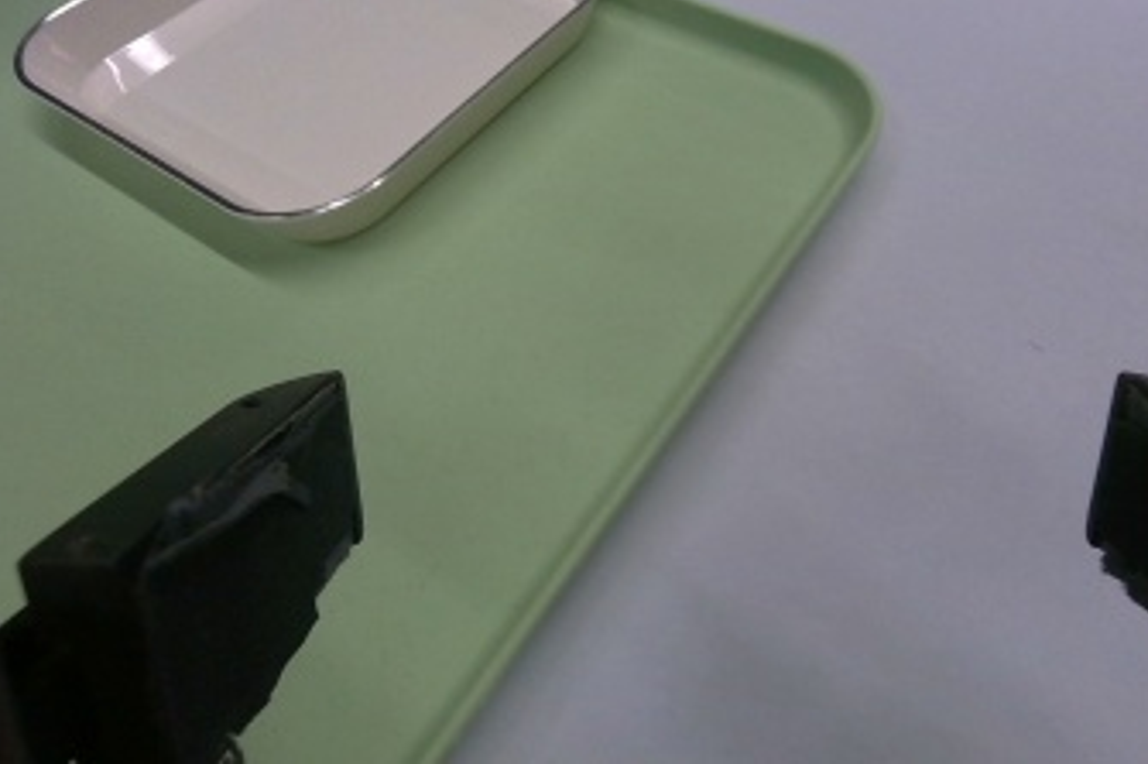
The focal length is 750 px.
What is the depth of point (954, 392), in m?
0.18
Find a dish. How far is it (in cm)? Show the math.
Location: (306, 59)
Edge pixels: (35, 92), (519, 92)
Size in the image = 519 - 35 = 484 px
Real size ≈ 15.0 cm
Depth = focal length × real size / size in the image = 750 × 15.0 / 484 = 23.2 cm
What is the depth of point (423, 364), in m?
0.19
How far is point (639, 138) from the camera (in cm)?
23.0
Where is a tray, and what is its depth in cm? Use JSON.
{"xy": [498, 337], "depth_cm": 19.3}
